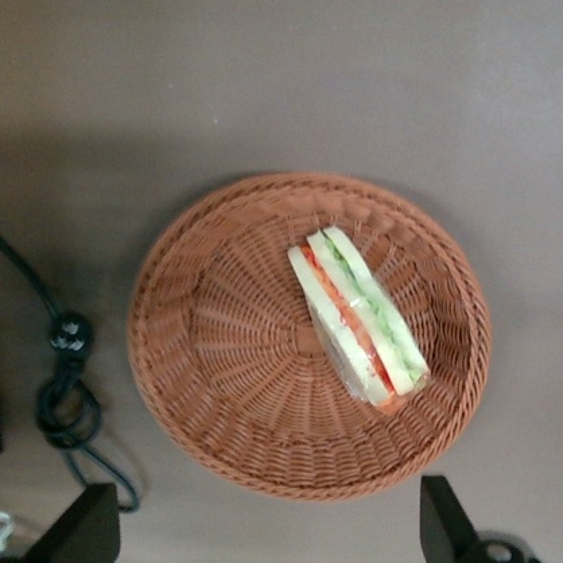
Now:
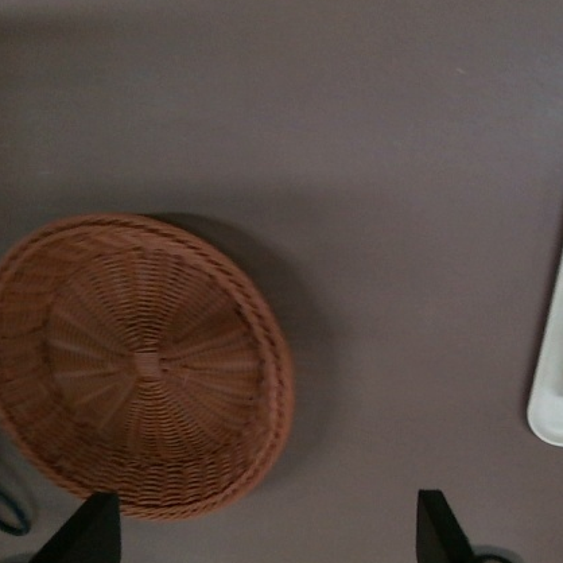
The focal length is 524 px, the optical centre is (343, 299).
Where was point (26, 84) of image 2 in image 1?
[208, 14]
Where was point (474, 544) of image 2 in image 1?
out of view
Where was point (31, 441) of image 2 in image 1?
[177, 417]
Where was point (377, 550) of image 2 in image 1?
[511, 528]
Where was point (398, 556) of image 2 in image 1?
[529, 534]
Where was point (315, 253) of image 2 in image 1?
[509, 229]
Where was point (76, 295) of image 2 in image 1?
[238, 260]
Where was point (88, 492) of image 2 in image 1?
[237, 472]
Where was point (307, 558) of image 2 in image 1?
hidden
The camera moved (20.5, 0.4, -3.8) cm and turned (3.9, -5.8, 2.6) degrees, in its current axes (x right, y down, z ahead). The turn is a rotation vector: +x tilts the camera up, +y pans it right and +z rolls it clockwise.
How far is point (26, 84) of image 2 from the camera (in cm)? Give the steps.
In image 1: (208, 14)
Lens distortion: small
With the camera's turn undone = (208, 14) rotated by (-3.9, 5.8, -2.6) degrees = (256, 69)
Shift in x = 256 - 26 = 230 px
Pixels from centre = 256 - 343 = -87 px
Depth = (focal length × move right - pixels from centre × move ahead) / shift = (524 × 20.5 - (-87) × (-3.8)) / 230 = (10742 - 330.6) / 230 = 10411.4 / 230 = 45.3 cm
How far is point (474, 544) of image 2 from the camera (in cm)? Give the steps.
In image 1: out of view, so can't triangulate
Depth ≈ 53.1 cm
